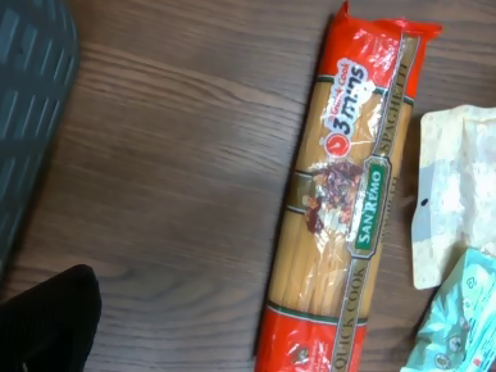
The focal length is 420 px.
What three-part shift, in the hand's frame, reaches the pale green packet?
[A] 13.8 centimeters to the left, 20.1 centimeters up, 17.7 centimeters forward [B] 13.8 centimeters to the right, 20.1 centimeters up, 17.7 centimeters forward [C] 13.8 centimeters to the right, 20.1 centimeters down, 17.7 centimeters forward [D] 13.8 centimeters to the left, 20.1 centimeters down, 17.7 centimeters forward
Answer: [C] 13.8 centimeters to the right, 20.1 centimeters down, 17.7 centimeters forward
